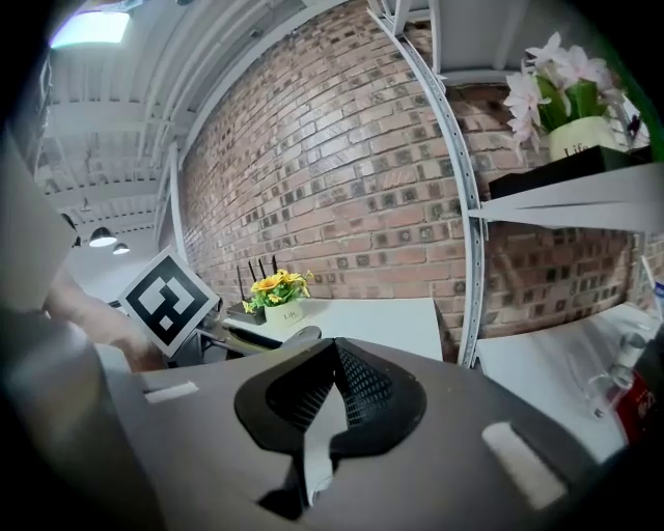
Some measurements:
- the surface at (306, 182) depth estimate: 572 mm
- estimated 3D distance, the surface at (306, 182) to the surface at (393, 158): 332 mm
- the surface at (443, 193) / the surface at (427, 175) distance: 68 mm
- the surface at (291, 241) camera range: 672 mm
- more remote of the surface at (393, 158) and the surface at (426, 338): The surface at (393, 158)
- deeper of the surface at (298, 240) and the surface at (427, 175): The surface at (298, 240)
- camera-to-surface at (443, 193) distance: 377 mm
